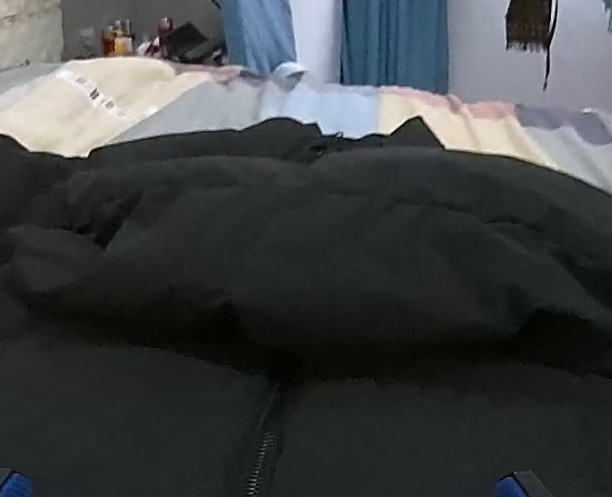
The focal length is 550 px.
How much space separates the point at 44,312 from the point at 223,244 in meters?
0.125

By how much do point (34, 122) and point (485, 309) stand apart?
60.4 centimetres

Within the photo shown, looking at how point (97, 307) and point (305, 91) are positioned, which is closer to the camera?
point (97, 307)

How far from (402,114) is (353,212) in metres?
0.512

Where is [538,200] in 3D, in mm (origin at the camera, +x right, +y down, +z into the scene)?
(131, -29, 290)

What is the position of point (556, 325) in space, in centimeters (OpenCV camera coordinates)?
(13.2, 3.7, 26.6)

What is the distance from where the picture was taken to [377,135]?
0.586 m

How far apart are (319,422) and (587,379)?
15.8 cm

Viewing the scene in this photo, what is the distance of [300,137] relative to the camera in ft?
1.766

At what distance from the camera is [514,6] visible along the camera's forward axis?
1271 mm

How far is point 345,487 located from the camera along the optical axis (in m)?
0.206

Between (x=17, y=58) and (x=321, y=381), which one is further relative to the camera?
(x=17, y=58)

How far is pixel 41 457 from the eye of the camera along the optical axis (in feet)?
0.687

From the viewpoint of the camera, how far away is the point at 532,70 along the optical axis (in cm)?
204.2

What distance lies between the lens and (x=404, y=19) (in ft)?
6.456

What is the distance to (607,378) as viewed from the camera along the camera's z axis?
0.913 ft

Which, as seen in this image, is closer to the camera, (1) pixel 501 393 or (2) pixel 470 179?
(1) pixel 501 393

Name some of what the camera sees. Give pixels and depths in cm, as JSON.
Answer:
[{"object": "black jacket", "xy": [261, 344], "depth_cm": 27.4}]
